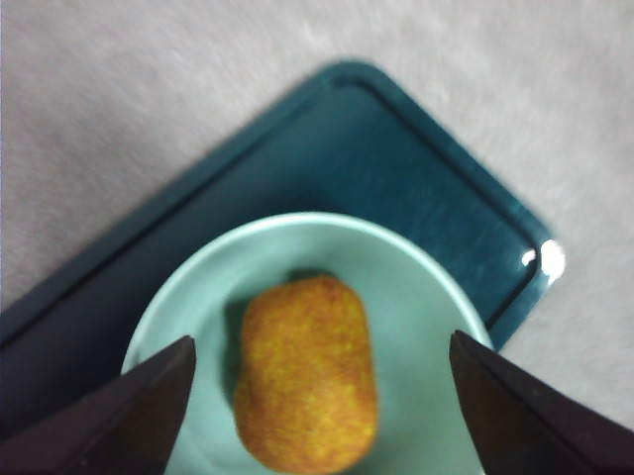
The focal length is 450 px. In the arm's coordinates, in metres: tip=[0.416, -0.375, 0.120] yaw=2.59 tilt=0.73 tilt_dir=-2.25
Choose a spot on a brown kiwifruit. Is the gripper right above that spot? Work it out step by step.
Brown kiwifruit: pixel (308, 373)
Going straight down, the gripper lands at: (314, 360)
Gap right in the picture ≈ -0.003 m
Gap up in the picture ≈ -0.005 m
Picture right, in the arm's axes = (cos(yaw), sin(yaw)) = (cos(2.59), sin(2.59)) = (-0.852, 0.524)
Picture up, in the arm's axes = (-sin(yaw), cos(yaw)) = (-0.524, -0.852)
Move = gap right · picture right + gap up · picture up = -0.003 · (-0.852, 0.524) + (-0.005) · (-0.524, -0.852) = (0.005, 0.003) m
New position = tip + move = (0.416, -0.375) + (0.005, 0.003) = (0.421, -0.372) m
Length of the move = √(0.005² + 0.003²) = 0.006 m
Lined up (within 0.02 m)? 0.006 < 0.02, so yes
